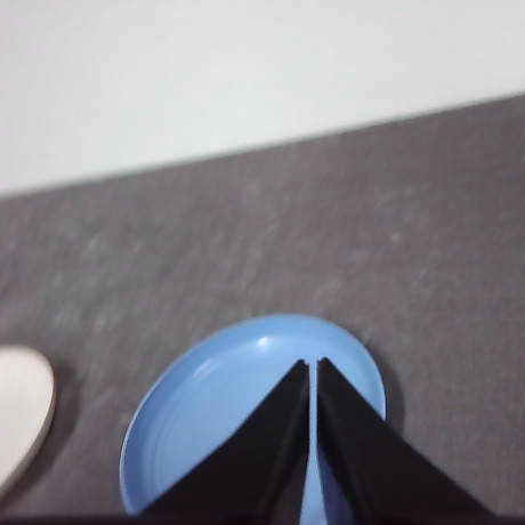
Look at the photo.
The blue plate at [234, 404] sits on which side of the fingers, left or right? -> left
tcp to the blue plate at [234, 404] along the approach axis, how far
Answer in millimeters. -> 237 mm
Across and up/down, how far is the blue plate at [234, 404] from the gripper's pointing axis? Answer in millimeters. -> 61 mm to the left, 191 mm down
